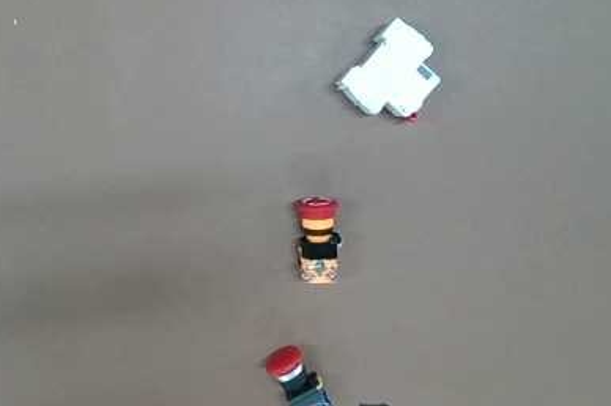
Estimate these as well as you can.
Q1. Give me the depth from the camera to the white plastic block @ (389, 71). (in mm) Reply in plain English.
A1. Close to 534 mm.

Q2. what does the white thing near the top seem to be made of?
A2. it looks like it's made of hard plastic.

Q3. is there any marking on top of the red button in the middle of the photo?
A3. yes, there are pale curved markings on its red top.

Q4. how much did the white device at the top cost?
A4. i can't tell its price from a photo.

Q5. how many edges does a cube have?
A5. twelve

